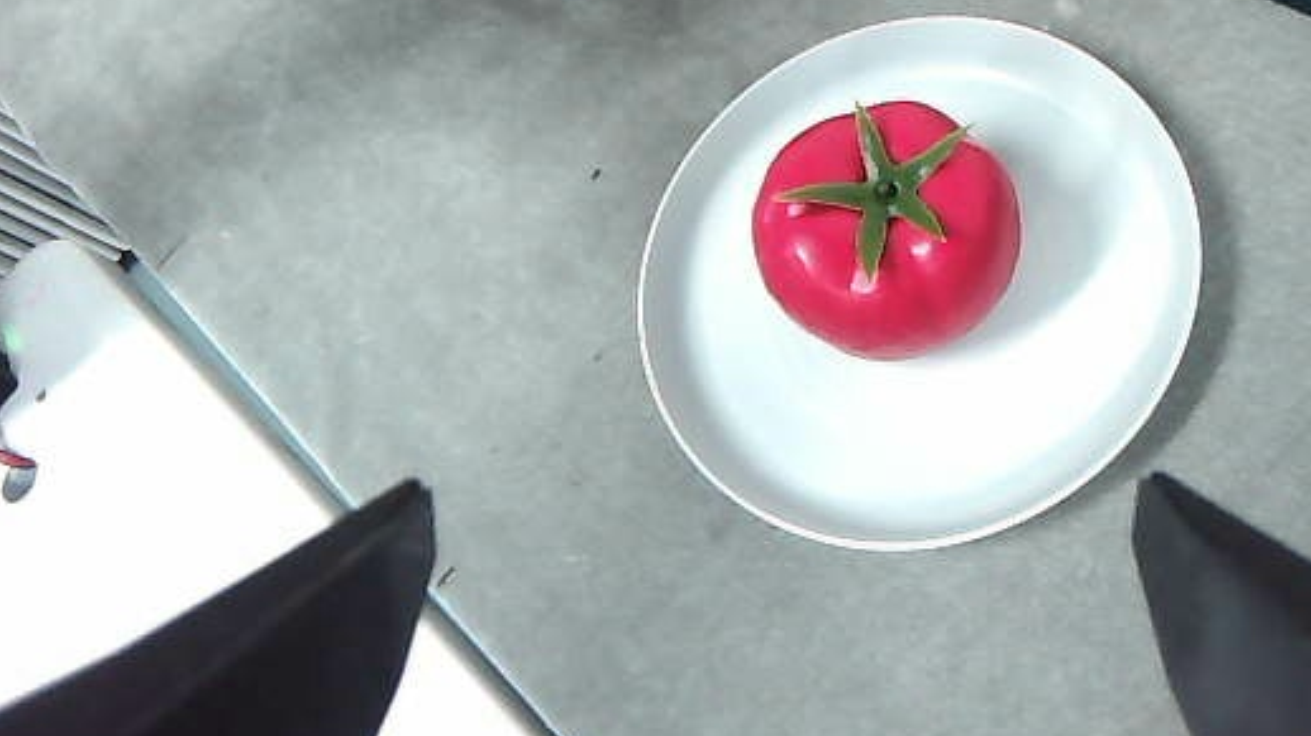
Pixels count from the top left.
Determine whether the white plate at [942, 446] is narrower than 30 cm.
Yes.
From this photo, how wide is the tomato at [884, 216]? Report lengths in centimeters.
7.8 cm, roughly.
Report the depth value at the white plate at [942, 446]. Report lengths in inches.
Its depth is about 14.0 in.
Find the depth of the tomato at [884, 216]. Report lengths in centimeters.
32.4 cm from the camera.
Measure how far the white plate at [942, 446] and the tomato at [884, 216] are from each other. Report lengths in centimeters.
About 8.1 cm, straight-line.
